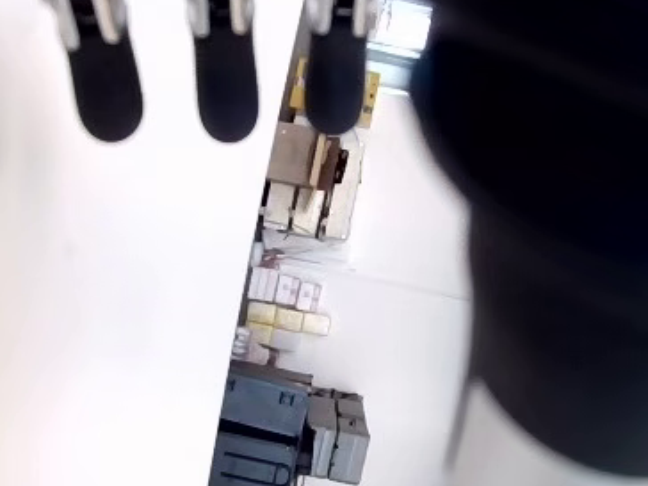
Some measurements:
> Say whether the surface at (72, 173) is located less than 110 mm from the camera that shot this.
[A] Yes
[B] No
B
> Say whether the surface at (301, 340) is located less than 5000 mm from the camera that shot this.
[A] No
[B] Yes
B
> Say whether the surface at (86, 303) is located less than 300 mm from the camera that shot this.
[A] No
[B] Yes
B
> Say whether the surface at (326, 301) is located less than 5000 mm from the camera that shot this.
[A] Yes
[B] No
A
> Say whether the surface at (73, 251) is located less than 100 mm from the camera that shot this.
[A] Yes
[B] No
B
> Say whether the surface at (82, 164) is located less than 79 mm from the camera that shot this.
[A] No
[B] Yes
A
